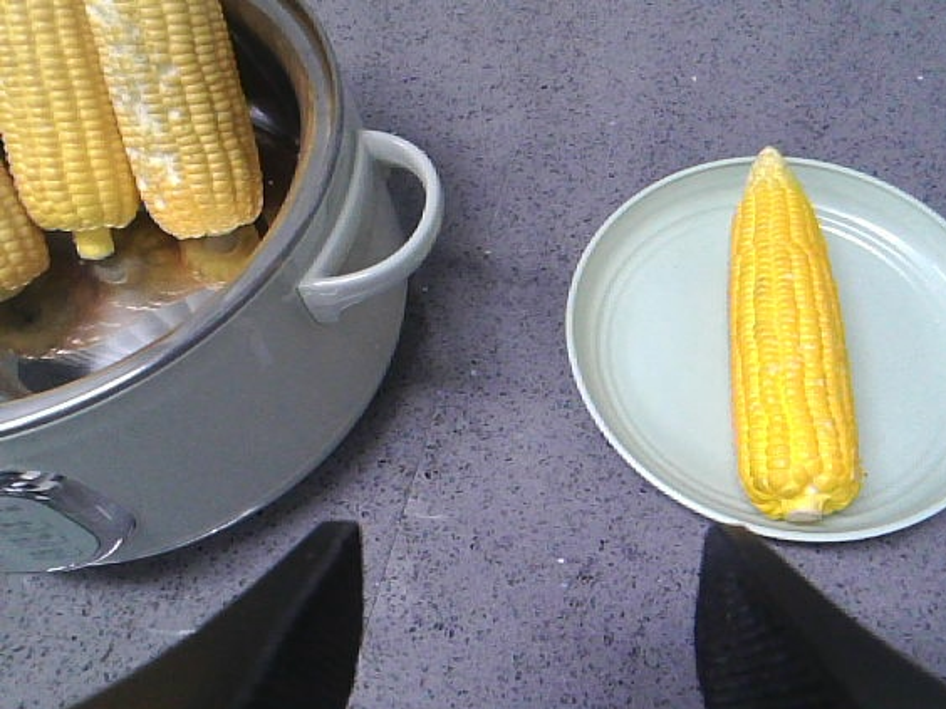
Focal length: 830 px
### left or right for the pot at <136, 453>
left

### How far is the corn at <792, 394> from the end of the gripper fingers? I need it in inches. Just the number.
9.1

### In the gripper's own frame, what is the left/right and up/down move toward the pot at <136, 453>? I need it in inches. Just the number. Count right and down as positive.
-5.1, +2.0

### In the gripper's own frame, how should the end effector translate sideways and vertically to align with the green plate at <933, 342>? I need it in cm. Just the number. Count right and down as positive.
+18.2, +5.3

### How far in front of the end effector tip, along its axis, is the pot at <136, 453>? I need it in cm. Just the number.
14.4

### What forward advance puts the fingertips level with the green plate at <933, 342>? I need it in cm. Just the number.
25.9

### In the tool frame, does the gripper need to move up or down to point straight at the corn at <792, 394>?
down

